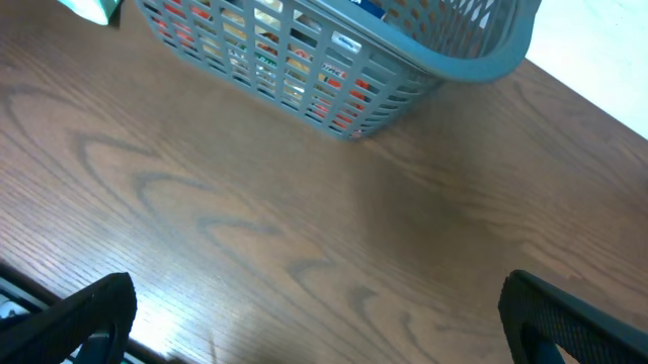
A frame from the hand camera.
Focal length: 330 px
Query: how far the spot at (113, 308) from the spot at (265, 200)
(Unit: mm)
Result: That's roughly 371 mm.
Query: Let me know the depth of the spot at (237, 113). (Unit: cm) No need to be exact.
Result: About 48 cm.
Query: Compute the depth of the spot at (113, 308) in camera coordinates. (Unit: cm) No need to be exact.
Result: Looks like 9 cm.
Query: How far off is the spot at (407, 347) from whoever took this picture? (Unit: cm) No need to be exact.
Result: That's 45 cm.
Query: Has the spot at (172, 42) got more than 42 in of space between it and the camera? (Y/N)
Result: N
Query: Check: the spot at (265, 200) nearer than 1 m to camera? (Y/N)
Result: Y
